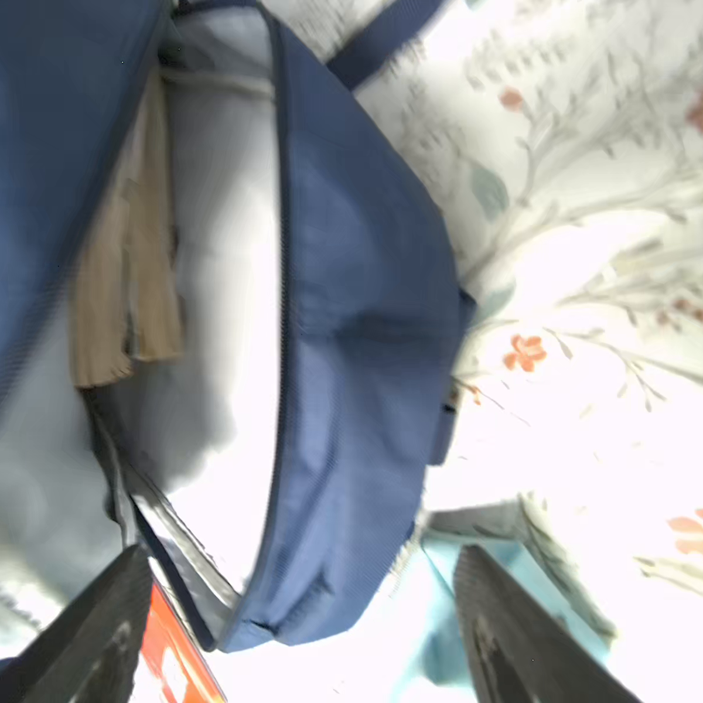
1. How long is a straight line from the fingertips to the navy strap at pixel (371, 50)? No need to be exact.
23 centimetres in a straight line.
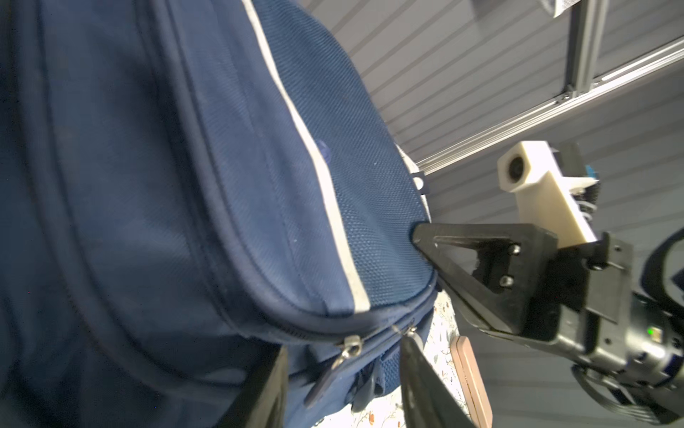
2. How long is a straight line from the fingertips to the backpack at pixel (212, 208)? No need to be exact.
7 centimetres in a straight line.
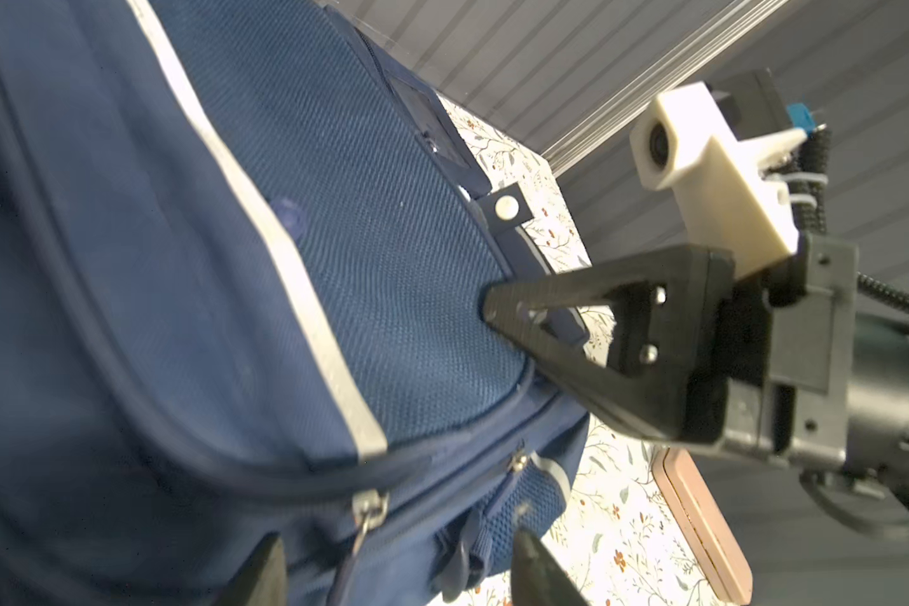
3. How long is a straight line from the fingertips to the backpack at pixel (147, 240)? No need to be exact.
9 centimetres in a straight line.
